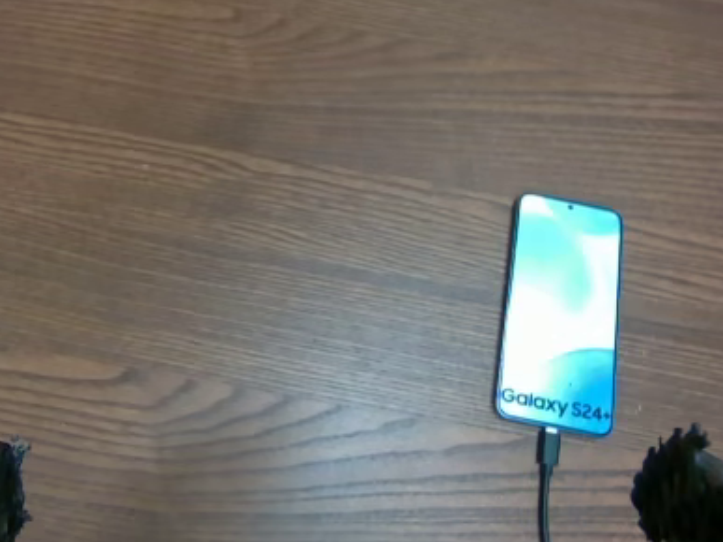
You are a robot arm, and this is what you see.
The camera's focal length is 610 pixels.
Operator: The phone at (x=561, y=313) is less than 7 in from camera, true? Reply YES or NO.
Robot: NO
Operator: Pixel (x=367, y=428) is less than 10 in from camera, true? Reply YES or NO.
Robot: NO
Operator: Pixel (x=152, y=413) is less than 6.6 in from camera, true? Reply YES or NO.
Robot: NO
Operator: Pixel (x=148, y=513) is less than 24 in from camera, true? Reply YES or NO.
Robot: YES
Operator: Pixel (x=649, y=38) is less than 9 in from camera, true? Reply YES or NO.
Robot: NO
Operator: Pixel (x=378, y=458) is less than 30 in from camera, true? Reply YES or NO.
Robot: YES
